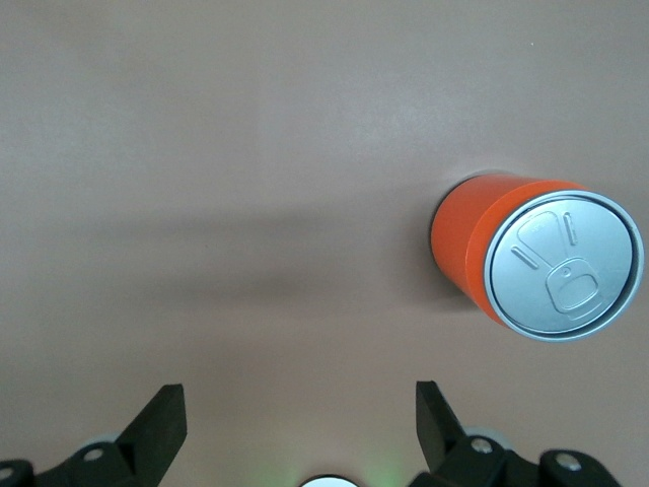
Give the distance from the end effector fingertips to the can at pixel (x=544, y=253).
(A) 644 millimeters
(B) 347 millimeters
(B) 347 millimeters
